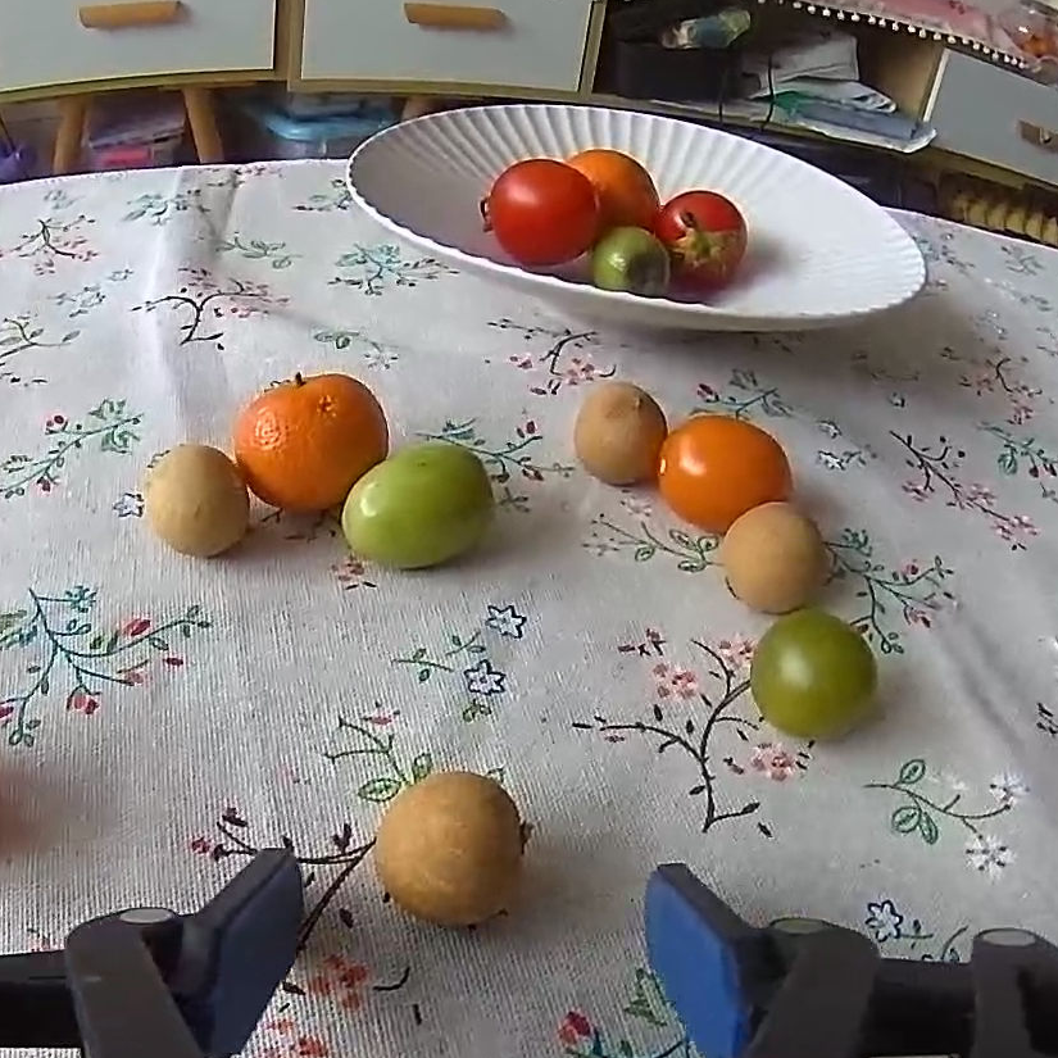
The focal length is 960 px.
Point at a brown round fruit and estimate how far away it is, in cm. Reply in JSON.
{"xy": [450, 847], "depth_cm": 15.1}
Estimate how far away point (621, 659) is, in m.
0.212
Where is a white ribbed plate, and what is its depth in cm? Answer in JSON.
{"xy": [822, 280], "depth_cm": 31.2}
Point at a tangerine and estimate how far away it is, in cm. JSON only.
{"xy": [309, 439], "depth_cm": 21.5}
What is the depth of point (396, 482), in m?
0.213
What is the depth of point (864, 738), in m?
0.202
